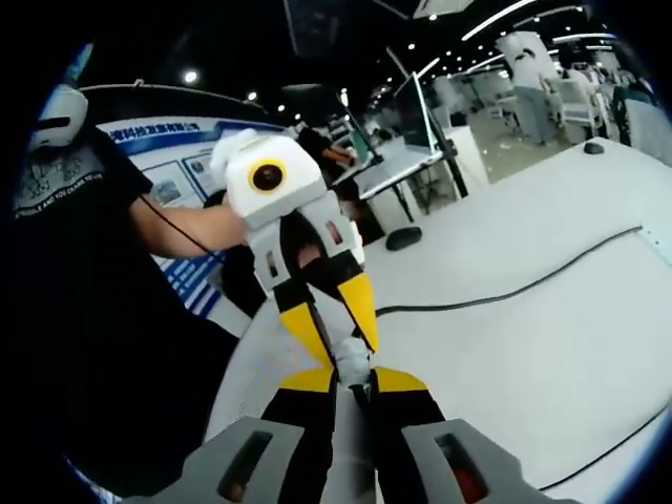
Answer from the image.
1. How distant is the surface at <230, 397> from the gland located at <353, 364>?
About 20.1 centimeters apart.
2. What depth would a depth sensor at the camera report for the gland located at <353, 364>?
Looks like 11.5 centimeters.
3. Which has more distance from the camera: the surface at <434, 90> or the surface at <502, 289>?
The surface at <434, 90>.
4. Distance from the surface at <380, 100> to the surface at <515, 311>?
They're about 514.2 centimeters apart.
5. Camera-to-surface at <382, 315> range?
About 39.7 centimeters from the camera.
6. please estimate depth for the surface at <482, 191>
About 54.6 centimeters.
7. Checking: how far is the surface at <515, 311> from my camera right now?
That's 24.4 centimeters.
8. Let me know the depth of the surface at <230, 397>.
The depth is 20.6 centimeters.
